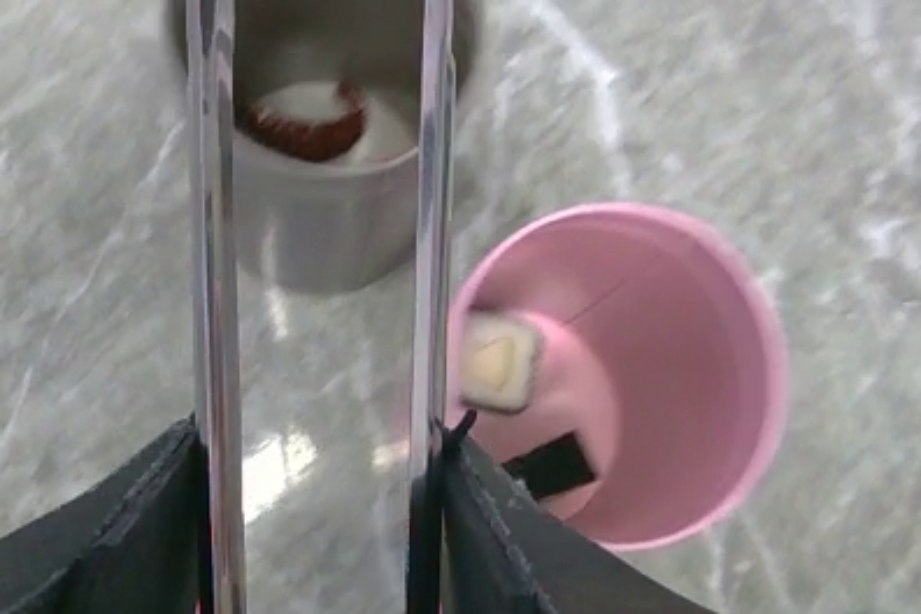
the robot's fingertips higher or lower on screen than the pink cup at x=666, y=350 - Lower.
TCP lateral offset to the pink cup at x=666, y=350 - Right 12.1 centimetres.
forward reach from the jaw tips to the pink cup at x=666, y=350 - 13.8 centimetres.
